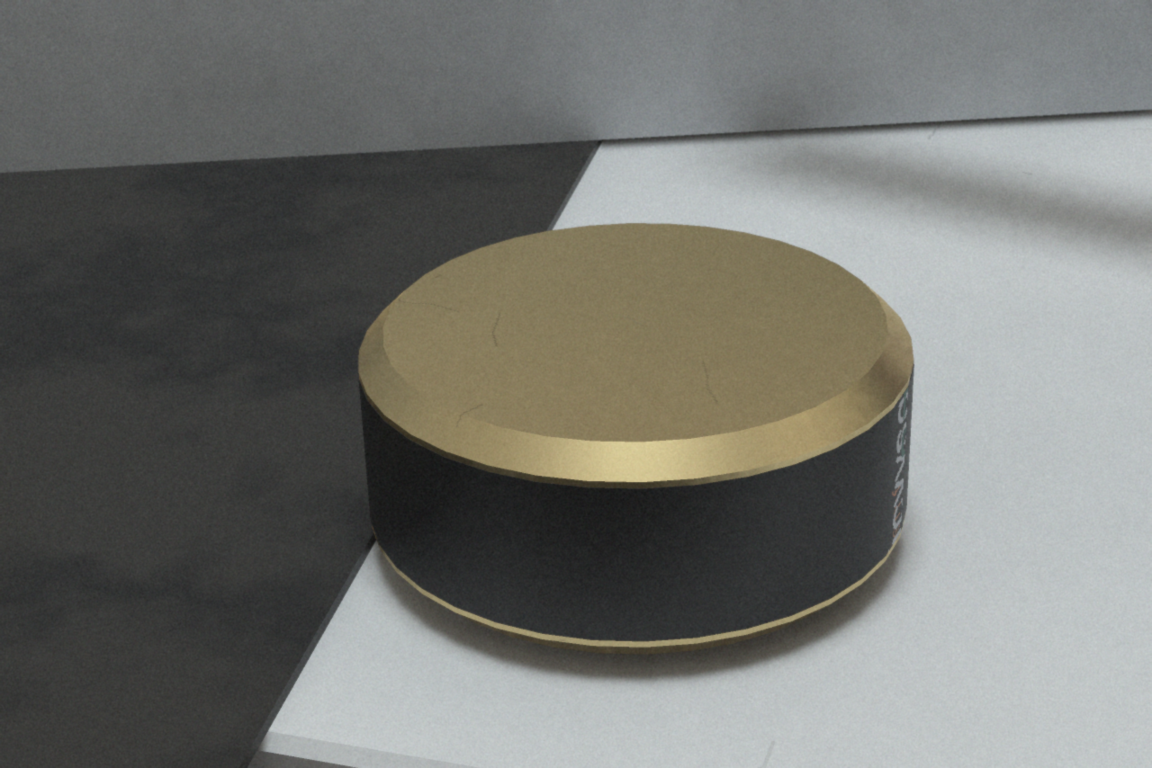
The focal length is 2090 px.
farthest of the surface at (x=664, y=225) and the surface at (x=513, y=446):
the surface at (x=664, y=225)
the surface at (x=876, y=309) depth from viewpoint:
321 millimeters
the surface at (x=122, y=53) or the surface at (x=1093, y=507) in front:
the surface at (x=1093, y=507)
